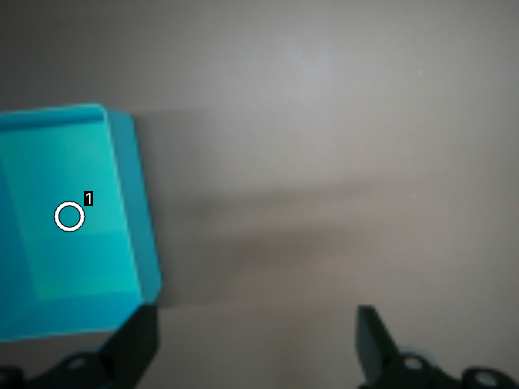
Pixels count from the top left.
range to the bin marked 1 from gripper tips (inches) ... 17.6
